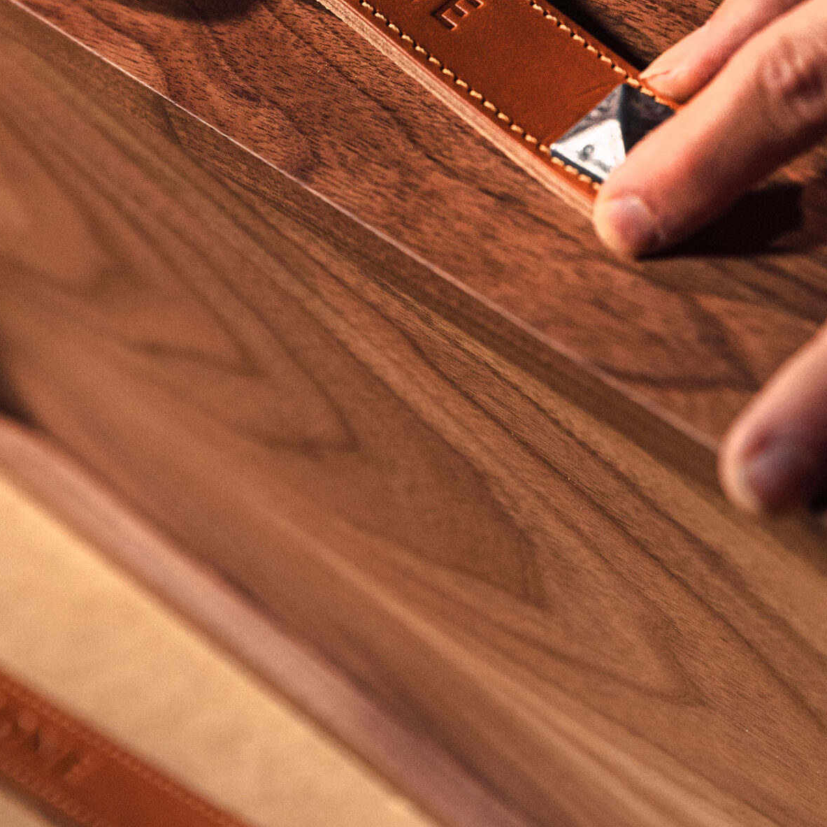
The distance from the camera to the metal buckle located at <609, 131> comes out to 46.3 cm.
The estimated distance from the surface at <554, 209> to the metal buckle located at <609, 131> is 2.1 cm.
The camera is separated from the surface at <554, 209> by 46.5 cm.
The camera is separated from the surface at <352, 154> by 47.9 cm.
In this image, the depth of the surface at <690, 253> is roughly 45.0 cm.
The camera is separated from the surface at <737, 287> by 44.3 cm.
The real-world distance between the surface at <737, 287> and the surface at <690, 253> is approximately 1.3 cm.
